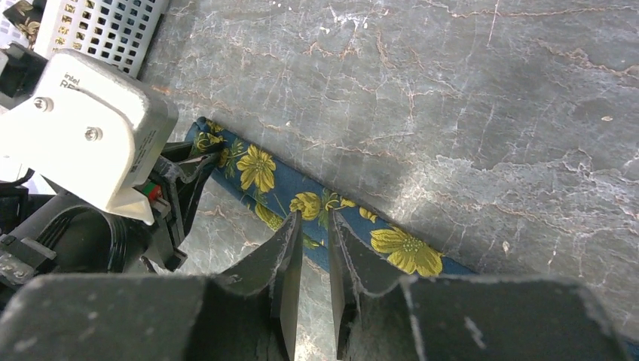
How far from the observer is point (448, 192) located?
0.608ft

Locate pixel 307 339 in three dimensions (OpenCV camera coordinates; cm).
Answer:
(-0.7, 11.3, 23.1)

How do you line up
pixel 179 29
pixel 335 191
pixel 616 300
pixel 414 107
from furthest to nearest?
pixel 179 29 > pixel 335 191 > pixel 414 107 > pixel 616 300

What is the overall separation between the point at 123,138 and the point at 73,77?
26 millimetres

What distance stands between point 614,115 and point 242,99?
0.25 m

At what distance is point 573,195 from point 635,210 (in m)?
0.02

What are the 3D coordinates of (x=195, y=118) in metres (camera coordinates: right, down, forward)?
(-0.122, -0.063, 0.324)

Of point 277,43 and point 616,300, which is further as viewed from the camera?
point 277,43

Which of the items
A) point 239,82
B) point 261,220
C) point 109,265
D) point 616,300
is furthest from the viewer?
point 239,82

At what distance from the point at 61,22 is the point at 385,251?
0.34 meters

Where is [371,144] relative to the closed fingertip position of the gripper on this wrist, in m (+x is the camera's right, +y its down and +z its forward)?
(0.037, -0.041, 0.065)

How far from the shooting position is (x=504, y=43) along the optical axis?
0.17 m

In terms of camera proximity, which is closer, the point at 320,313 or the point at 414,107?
the point at 414,107

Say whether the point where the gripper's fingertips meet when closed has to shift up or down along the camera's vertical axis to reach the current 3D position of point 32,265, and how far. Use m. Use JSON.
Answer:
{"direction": "down", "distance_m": 0.022}

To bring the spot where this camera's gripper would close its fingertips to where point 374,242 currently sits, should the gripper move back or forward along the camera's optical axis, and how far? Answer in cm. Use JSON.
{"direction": "forward", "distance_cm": 4.6}

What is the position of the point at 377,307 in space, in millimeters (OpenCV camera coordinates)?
(8, 17, 43)

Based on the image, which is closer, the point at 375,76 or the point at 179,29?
the point at 375,76

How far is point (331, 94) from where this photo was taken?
0.769 feet

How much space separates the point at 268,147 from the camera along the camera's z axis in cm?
26.6

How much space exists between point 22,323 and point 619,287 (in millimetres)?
199

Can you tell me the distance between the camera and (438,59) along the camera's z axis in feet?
0.64

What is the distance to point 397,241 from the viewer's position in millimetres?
191

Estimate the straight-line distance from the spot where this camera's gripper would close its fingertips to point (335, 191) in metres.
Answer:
0.08

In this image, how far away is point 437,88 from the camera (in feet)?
0.63

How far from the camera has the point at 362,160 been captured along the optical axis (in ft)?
0.71

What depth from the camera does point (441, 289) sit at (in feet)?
0.11

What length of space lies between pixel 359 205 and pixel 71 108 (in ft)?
0.51
